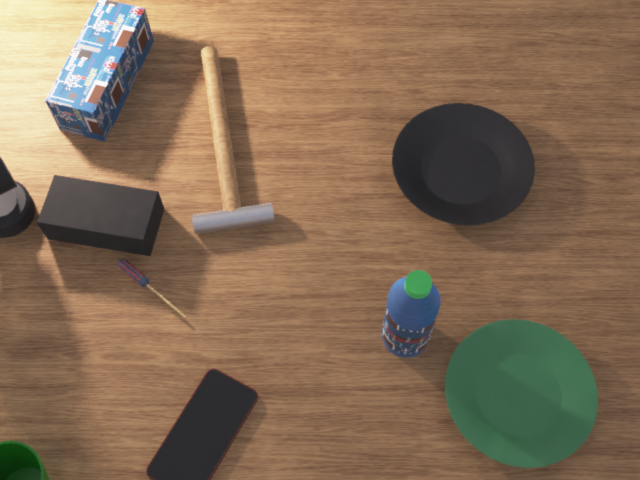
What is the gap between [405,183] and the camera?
1.199 metres

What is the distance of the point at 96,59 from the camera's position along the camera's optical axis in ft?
4.023

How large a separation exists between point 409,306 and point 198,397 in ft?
0.975

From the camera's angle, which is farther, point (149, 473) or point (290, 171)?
point (290, 171)

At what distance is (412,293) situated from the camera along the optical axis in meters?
0.960

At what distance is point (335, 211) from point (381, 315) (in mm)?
166

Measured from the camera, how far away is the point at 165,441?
1054 mm

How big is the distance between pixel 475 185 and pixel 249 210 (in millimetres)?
320

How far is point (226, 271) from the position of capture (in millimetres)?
1162

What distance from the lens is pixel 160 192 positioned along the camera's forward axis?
1.216 meters

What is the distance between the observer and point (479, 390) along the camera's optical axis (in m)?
1.084

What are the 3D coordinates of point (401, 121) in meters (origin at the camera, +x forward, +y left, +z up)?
(1.267, -0.120, 0.175)

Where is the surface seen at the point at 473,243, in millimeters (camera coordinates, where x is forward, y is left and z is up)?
(1179, -210, -5)

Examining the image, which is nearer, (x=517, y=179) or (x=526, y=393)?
(x=526, y=393)

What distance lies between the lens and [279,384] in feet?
3.586

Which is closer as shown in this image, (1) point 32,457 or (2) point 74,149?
(1) point 32,457

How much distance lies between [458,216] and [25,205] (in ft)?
1.937
